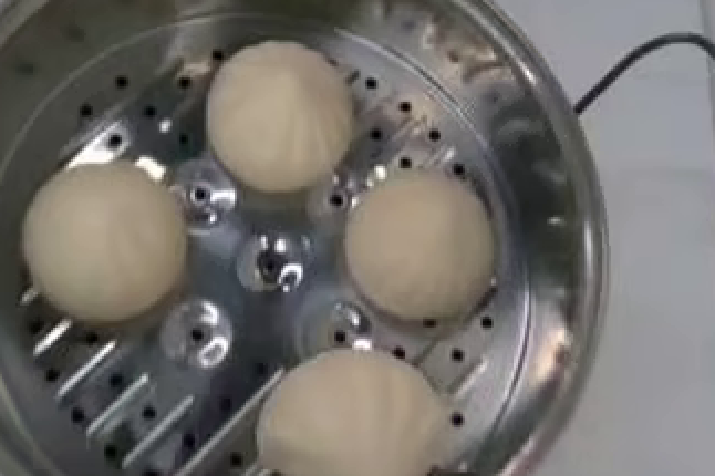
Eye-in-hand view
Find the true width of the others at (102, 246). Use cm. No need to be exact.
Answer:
About 7cm.
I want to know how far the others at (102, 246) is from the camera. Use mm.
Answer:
About 323mm.
